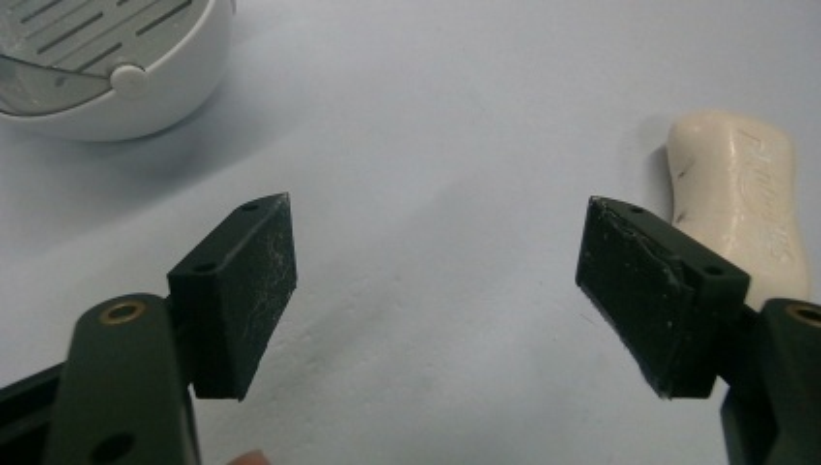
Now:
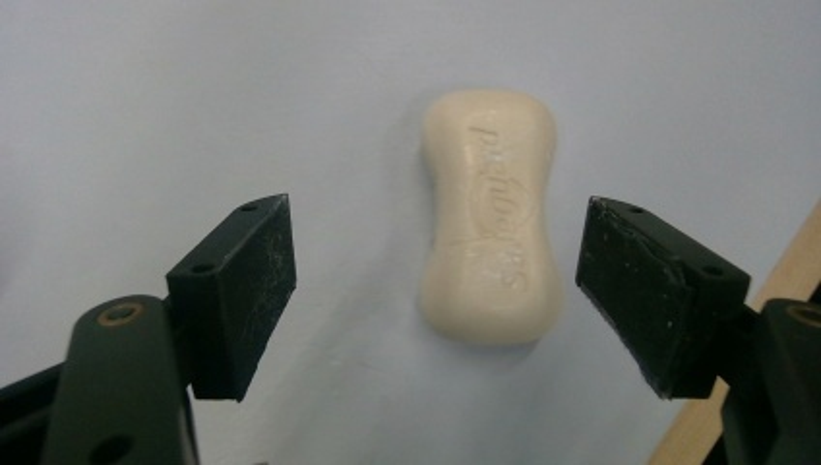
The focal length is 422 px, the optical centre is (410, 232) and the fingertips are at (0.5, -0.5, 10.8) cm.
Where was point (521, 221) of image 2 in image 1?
[783, 210]
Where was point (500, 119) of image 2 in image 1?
[761, 131]
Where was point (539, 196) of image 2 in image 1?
[793, 199]
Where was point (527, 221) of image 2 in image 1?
[788, 211]
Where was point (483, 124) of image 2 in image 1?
[747, 130]
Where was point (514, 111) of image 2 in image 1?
[770, 129]
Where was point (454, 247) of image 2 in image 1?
[720, 215]
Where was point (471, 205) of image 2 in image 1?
[740, 186]
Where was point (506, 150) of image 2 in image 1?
[767, 153]
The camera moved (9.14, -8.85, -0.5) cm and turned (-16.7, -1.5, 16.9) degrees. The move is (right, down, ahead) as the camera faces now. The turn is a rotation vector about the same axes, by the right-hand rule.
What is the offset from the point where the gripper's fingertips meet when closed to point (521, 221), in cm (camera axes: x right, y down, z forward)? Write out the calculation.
Same point in image 1: (783, 210)
Lens distortion: small
With the camera's turn undone = (783, 210) rotated by (16.7, 1.5, -16.9) degrees = (799, -47)
Disparity in x = 799 - 521 = 278 px
Pixels from centre = 799 - 410 = 389 px
Depth = (focal length * move right - pixels from centre * move ahead) / disparity = (422 * 9.14 - 389 * (-0.5)) / 278 = (3857.08 - (-194.5)) / 278 = 4051.58 / 278 = 14.6 cm
Right of the camera = (x - centre x) * depth / focal length = (521 - 410) * 14.6 / 422 = 3.8 cm
Down from the camera = (y - centre y) * depth / focal length = (221 - 232) * 14.6 / 422 = -0.4 cm
From the fingertips = (right, down, depth) - fingertips = (3.8, -0.4, 14.6) - (0.5, -0.5, 10.8) = (3.3, 0.1, 3.8) cm
Between the fingers? no
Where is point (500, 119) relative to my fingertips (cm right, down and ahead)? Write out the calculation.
Same point in image 1: (761, 131)
Lens distortion: small
With the camera's turn undone = (761, 131) rotated by (16.7, 1.5, -16.9) degrees = (769, -143)
Disparity in x = 769 - 500 = 269 px
Pixels from centre = 769 - 410 = 359 px
Depth = (focal length * move right - pixels from centre * move ahead) / disparity = (422 * 9.14 - 359 * (-0.5)) / 269 = (3857.08 - (-179.5)) / 269 = 4036.58 / 269 = 15.0 cm
Right of the camera = (x - centre x) * depth / focal length = (500 - 410) * 15.0 / 422 = 3.2 cm
Down from the camera = (y - centre y) * depth / focal length = (119 - 232) * 15.0 / 422 = -4.0 cm
From the fingertips = (right, down, depth) - fingertips = (3.2, -4.0, 15.0) - (0.5, -0.5, 10.8) = (2.7, -3.5, 4.2) cm
Between the fingers? no
